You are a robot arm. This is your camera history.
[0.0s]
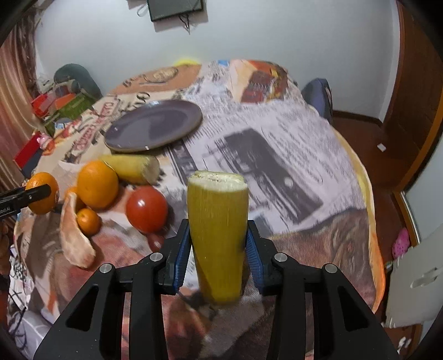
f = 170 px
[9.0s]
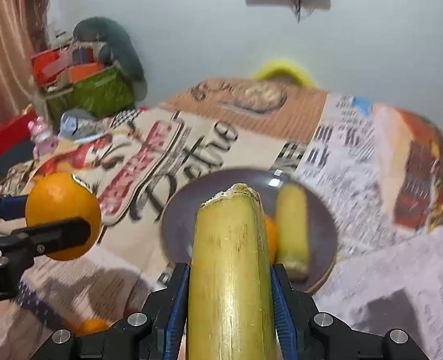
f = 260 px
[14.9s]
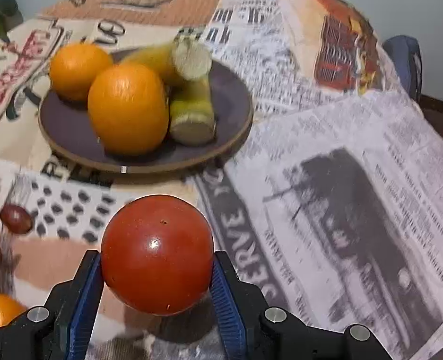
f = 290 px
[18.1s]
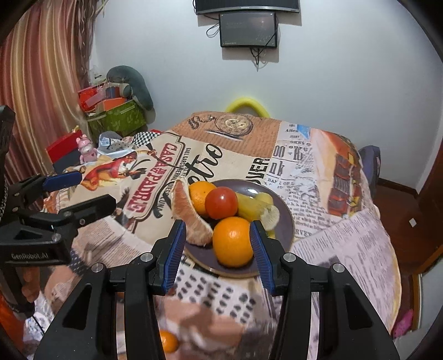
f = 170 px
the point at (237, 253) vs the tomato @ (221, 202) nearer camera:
The point at (237, 253).
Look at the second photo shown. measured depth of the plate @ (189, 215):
29.3 cm.
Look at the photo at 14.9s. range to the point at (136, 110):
17.8 cm.
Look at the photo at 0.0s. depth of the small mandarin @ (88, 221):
16.0 cm.
